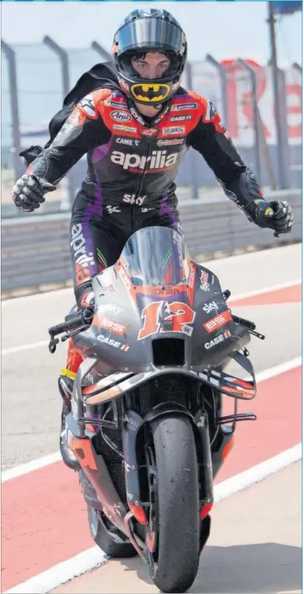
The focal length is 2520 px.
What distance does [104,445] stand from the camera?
9.84 meters

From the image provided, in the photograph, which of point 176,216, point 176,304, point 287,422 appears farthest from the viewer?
point 287,422

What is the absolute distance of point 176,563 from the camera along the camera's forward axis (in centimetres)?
891

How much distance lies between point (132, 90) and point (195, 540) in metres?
2.23

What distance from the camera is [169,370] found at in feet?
29.7

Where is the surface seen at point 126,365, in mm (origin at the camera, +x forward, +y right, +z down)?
(9281, -94, 252)

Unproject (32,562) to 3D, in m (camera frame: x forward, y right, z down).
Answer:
(10.93, -0.52, 1.15)

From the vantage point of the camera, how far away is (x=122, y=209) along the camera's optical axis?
35.9 ft

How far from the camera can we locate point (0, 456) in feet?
50.6

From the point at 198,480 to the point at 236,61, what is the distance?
122 ft

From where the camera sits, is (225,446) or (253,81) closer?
(225,446)

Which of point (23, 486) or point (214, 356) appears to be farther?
point (23, 486)

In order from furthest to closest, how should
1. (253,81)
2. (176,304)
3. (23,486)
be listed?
(253,81)
(23,486)
(176,304)

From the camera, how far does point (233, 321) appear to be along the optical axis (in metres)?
9.91

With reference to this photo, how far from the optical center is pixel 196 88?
4394 cm

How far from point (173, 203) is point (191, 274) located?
1.40 meters

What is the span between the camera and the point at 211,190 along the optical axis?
44.6m

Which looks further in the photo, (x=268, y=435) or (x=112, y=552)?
(x=268, y=435)

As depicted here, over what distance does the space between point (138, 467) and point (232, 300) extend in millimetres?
20884

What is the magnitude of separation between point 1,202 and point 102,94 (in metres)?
23.8

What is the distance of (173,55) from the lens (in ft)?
33.9

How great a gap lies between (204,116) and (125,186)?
1.55 ft

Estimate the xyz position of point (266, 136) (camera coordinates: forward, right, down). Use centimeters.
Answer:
(5041, 228, -322)
